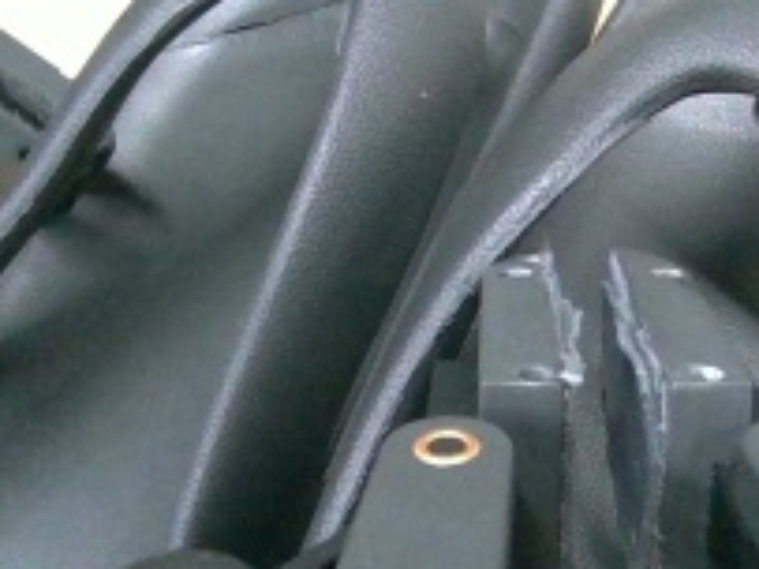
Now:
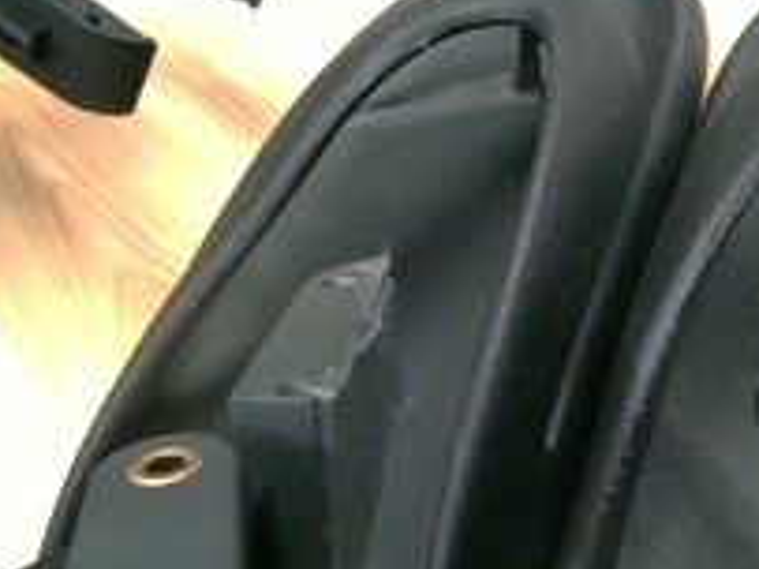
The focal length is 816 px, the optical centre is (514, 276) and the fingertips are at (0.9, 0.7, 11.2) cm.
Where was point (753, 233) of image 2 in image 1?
[600, 224]
